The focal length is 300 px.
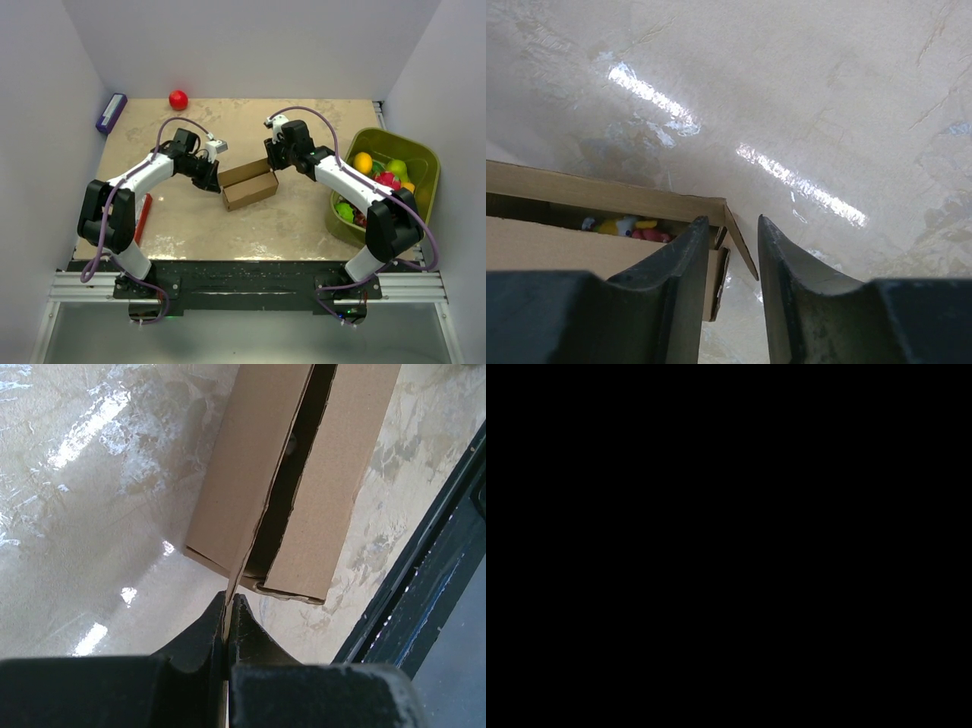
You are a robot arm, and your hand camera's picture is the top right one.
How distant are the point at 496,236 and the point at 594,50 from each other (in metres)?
0.185

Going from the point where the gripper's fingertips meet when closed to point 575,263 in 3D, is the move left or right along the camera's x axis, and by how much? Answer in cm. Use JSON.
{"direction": "left", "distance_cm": 9.9}

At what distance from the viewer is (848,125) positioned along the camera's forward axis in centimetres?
26.9

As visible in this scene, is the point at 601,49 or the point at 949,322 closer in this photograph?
the point at 949,322

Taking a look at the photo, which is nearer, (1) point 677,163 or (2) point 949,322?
(2) point 949,322

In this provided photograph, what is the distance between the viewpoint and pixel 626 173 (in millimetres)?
279

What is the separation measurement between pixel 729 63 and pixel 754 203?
130 millimetres

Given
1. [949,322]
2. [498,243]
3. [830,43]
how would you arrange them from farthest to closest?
1. [830,43]
2. [498,243]
3. [949,322]

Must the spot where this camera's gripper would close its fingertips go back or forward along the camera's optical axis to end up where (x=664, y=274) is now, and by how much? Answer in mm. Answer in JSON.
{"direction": "back", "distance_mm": 72}

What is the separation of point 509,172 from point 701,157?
0.474 feet

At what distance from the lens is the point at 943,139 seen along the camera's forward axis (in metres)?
0.266

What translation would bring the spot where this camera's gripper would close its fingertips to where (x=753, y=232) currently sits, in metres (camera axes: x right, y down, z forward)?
(0.018, 0.024, 0.127)

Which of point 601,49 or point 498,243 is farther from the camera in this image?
point 601,49

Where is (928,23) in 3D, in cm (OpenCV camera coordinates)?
(17.3, -14.6, 26.4)

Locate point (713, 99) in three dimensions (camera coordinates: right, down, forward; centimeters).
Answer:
(-1.9, -8.0, 27.4)

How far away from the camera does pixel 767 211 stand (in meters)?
0.275

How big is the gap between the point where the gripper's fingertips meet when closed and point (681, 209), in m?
0.046

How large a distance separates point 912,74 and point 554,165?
34.1 centimetres

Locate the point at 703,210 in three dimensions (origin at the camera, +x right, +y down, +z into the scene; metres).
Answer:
(-0.019, 0.014, 0.179)

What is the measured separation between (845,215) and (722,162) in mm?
123

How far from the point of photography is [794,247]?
0.101 m

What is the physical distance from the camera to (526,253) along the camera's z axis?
18.6cm

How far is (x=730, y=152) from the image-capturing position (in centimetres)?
27.5

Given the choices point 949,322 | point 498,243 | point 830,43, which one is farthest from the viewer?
point 830,43

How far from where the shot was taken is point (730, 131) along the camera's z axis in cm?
27.4

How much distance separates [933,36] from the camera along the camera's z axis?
264mm
